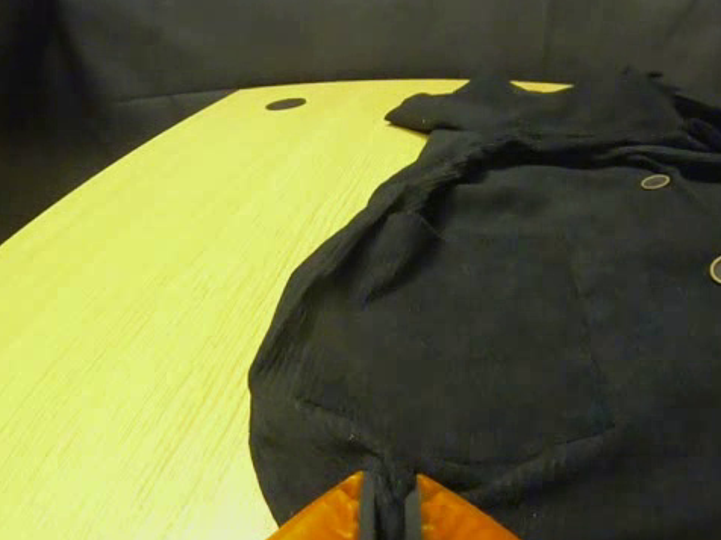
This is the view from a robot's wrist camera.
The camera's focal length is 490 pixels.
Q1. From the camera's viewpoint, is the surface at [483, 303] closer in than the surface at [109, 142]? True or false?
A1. true

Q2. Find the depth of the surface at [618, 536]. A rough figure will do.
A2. about 111 mm

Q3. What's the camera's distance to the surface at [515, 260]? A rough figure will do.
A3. about 246 mm

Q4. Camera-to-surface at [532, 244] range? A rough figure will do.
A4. about 257 mm

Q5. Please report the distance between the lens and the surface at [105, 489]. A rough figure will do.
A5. about 154 mm

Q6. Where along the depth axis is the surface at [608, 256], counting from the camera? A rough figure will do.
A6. about 237 mm

